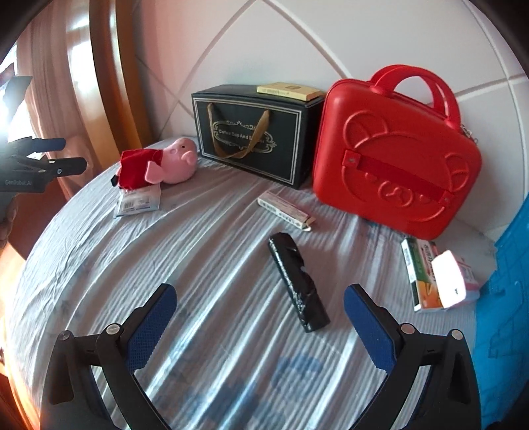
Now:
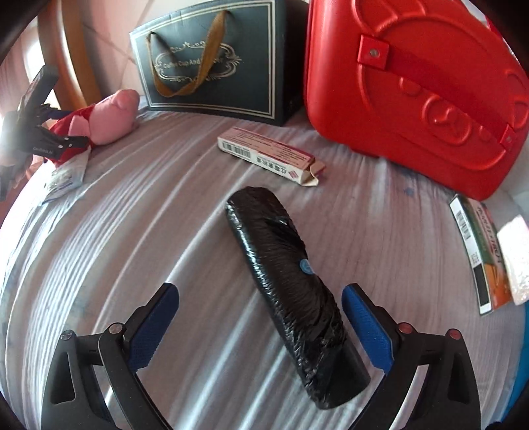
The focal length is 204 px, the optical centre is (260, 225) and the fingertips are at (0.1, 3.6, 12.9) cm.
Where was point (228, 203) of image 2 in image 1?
[270, 239]
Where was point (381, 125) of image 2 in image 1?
[354, 198]
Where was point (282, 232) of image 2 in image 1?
[294, 254]
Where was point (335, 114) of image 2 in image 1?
[328, 191]
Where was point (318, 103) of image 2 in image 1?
[319, 183]
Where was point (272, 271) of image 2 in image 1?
[288, 270]
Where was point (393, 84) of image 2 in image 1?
[362, 176]
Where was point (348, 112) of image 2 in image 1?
[335, 190]
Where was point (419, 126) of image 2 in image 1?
[377, 198]
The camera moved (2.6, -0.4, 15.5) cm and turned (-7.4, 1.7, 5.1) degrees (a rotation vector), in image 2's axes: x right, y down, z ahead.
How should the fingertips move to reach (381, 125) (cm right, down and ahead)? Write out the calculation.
Same point in image 1: (354, 198)
Lens distortion: too large to triangulate
Depth ≈ 14.8 cm
Right of the camera ≈ 11.3 cm
Down from the camera ≈ -9.3 cm
From the fingertips = (right, down, depth) - fingertips = (11.3, -9.3, 14.8) - (0.1, 3.6, 12.9) = (11.2, -12.9, 1.9) cm
Would closing now pinch that exact spot? no
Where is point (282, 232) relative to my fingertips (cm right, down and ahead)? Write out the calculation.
Same point in image 1: (294, 254)
Lens distortion: small
Without the rotation = (294, 254) rotated by (7.4, -1.7, -5.1) degrees = (289, 225)
Disparity in x = 289 - 282 = 7 px, too small to triangulate
Depth ≈ 12.0 cm
Right of the camera = (x - centre x) * depth / focal length = (282 - 260) * 12.0 / 204 = 1.3 cm
Down from the camera = (y - centre y) * depth / focal length = (232 - 225) * 12.0 / 204 = 0.4 cm
From the fingertips = (right, down, depth) - fingertips = (1.3, 0.4, 12.0) - (0.1, 3.6, 12.9) = (1.2, -3.2, -0.9) cm
Would closing now pinch that exact spot? no
